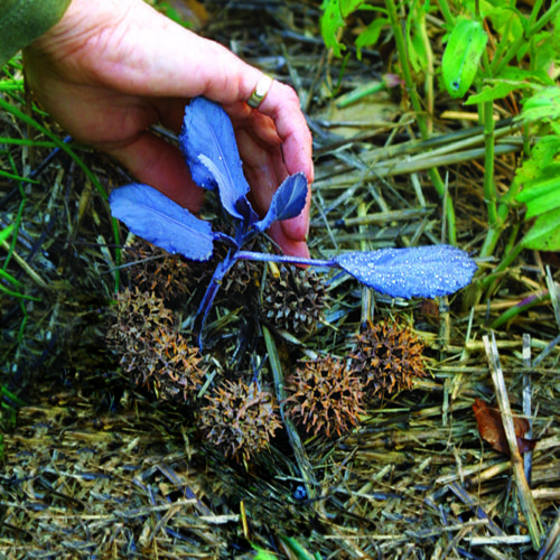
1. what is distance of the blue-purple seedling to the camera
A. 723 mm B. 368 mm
B. 368 mm
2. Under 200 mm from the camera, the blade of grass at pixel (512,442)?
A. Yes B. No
B. No
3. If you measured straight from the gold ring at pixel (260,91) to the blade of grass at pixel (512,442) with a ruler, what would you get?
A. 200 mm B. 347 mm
A. 200 mm
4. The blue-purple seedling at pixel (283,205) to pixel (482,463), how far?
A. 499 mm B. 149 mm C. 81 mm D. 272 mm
B. 149 mm
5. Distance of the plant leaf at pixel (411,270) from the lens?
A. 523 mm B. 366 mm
B. 366 mm
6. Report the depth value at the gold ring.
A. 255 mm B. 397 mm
B. 397 mm
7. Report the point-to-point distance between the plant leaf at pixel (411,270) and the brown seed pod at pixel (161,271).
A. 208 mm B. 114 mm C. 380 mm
B. 114 mm
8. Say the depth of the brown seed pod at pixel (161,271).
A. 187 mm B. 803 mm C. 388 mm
C. 388 mm
